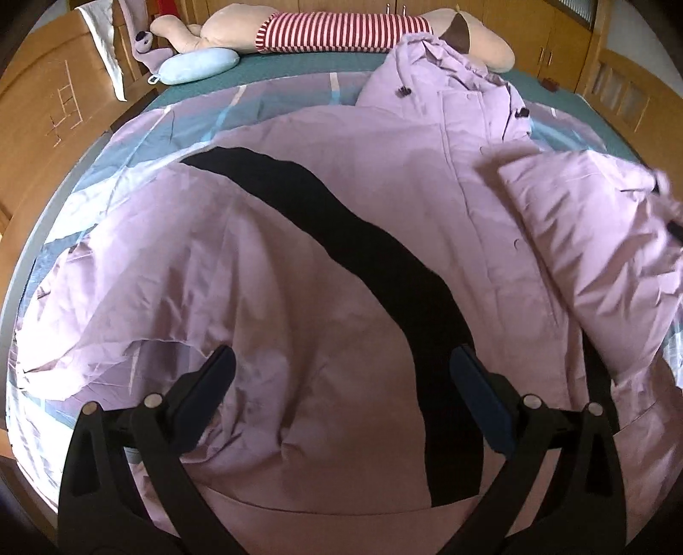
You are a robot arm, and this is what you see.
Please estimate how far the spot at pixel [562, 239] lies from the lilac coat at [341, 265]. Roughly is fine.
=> 21 cm
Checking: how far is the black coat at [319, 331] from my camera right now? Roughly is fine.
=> I can't spot any black coat.
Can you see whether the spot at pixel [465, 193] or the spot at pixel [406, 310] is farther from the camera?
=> the spot at pixel [465, 193]
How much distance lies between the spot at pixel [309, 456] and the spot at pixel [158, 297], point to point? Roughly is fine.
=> 12 cm
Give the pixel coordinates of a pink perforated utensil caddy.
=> No pink perforated utensil caddy in view, so I can't say.
